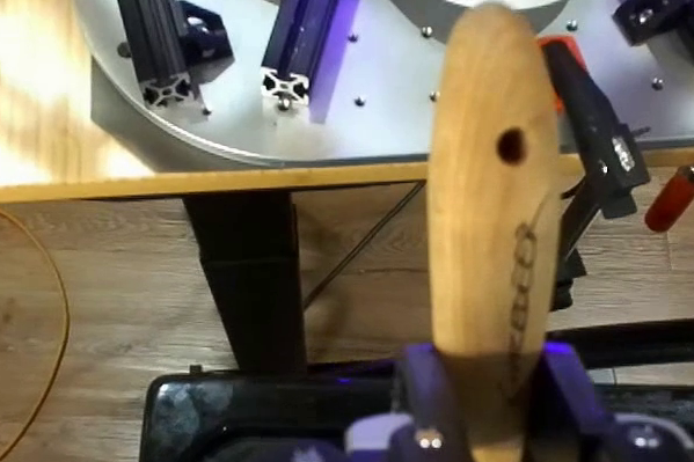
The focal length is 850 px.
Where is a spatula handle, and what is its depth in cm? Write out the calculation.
Location: (492, 221)
Endpoints: (429, 246), (556, 257)
Size in pixels = √((556 - 429)² + (257 - 246)²) = 127 px
Real size ≈ 2.3 cm
Distance from the camera = focal length · real size / size in pixels = 850 · 2.3 / 127 = 15.4 cm
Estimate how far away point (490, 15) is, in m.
0.150
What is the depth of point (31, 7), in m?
0.468
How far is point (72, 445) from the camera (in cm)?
129.8
